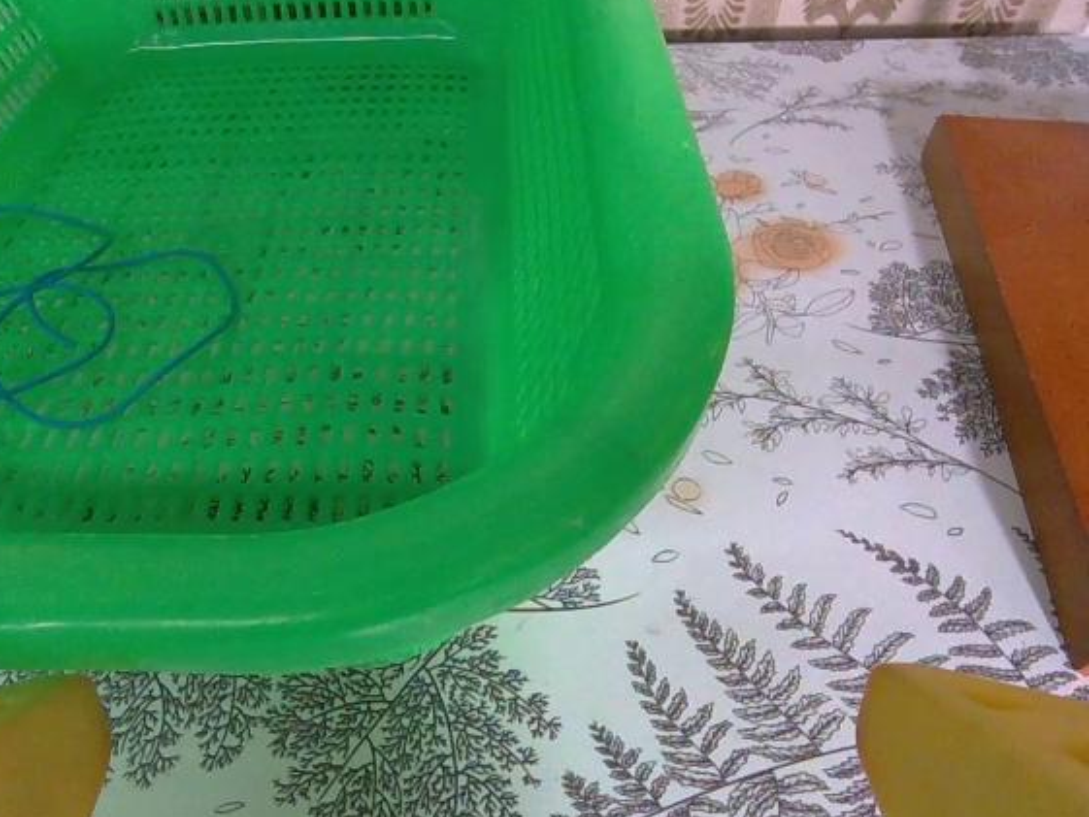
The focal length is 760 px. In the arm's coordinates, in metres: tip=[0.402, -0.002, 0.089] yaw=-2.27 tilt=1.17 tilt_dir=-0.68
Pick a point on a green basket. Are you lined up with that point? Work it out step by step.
Green basket: at (624, 383)
Going straight down, the gripper lands at: (483, 709)
Offset right in the picture ≈ 0.020 m
Offset up in the picture ≈ 0.031 m
Picture right, in the arm's axes = (cos(yaw), sin(yaw)) = (cos(-2.27), sin(-2.27)) = (-0.644, -0.765)
Picture up, in the arm's axes = (-sin(yaw), cos(yaw)) = (0.765, -0.644)
Move = offset right · picture right + offset up · picture up = 0.020 · (-0.644, -0.765) + 0.031 · (0.765, -0.644) = (0.011, -0.035) m
Target = tip + move = (0.402, -0.002) + (0.011, -0.035) = (0.413, -0.037) m
Length of the move = √(0.011² + (-0.035)²) = 0.037 m
Lined up (within 0.02 m)? 0.037 ≥ 0.02, so no
